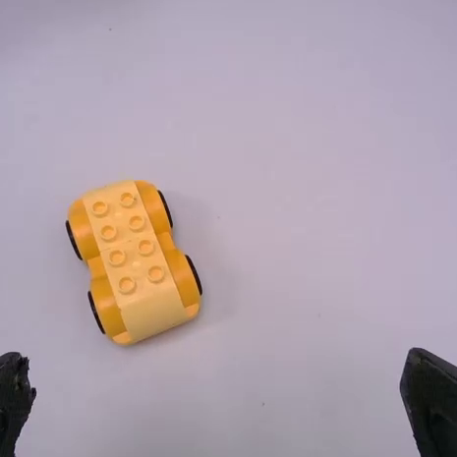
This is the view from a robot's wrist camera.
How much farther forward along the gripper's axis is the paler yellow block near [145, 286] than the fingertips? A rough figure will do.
Roughly 10 cm ahead of the tips.
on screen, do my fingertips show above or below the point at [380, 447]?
The fingertips appear above the point at [380, 447] in the picture.
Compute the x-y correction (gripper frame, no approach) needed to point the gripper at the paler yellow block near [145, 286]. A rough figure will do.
The gripper should go 4 cm to the left and 4 cm down.
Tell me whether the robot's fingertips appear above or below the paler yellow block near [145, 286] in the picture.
The robot's fingertips appear below the paler yellow block near [145, 286] in the picture.
